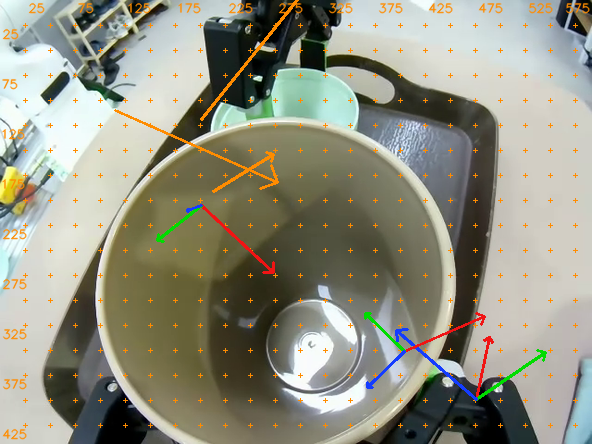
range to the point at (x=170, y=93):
37.7 cm
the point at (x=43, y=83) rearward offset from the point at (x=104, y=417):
29.2 cm
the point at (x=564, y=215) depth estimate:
23.5 cm
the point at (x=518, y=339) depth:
19.9 cm
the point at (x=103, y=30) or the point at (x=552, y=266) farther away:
The point at (x=103, y=30)
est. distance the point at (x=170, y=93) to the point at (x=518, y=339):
44.5 cm
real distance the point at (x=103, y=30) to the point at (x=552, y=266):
320.9 cm
